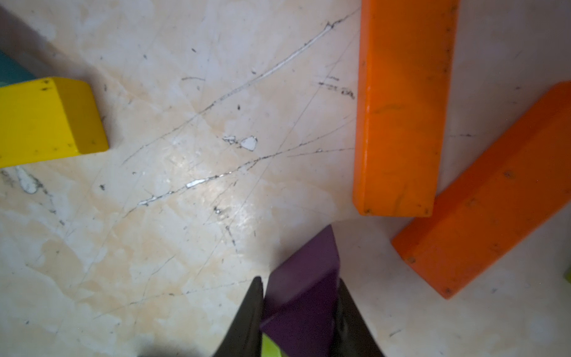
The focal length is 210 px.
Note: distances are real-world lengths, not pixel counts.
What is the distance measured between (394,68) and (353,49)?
20 millimetres

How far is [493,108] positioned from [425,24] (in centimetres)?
4.9

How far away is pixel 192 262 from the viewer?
11.3cm

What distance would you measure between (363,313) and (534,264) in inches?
3.44

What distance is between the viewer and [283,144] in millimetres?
97

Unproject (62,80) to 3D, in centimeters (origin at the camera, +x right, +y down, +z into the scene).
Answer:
(-8.9, -3.7, 8.3)

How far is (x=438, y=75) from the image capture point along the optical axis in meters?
0.077

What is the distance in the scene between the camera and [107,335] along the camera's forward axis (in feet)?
0.415

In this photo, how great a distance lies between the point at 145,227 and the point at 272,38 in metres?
0.106

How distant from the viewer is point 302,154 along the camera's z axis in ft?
0.320

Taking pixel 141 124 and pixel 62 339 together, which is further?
pixel 62 339

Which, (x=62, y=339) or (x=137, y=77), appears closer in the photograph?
(x=137, y=77)

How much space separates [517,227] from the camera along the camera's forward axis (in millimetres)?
87

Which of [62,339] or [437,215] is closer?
[437,215]

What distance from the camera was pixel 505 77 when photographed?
8.7 centimetres

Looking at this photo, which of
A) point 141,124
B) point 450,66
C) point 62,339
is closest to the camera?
point 450,66

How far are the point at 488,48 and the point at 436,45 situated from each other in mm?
31

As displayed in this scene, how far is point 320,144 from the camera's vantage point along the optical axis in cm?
9.6

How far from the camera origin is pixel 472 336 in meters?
0.115

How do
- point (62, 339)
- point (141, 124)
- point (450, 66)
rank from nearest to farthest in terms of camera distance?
1. point (450, 66)
2. point (141, 124)
3. point (62, 339)

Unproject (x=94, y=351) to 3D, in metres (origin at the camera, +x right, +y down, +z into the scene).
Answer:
(-0.116, 0.098, 0.129)

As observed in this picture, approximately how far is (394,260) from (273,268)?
0.062 m

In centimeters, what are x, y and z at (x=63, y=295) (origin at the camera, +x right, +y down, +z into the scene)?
(-12.7, 6.2, 12.2)
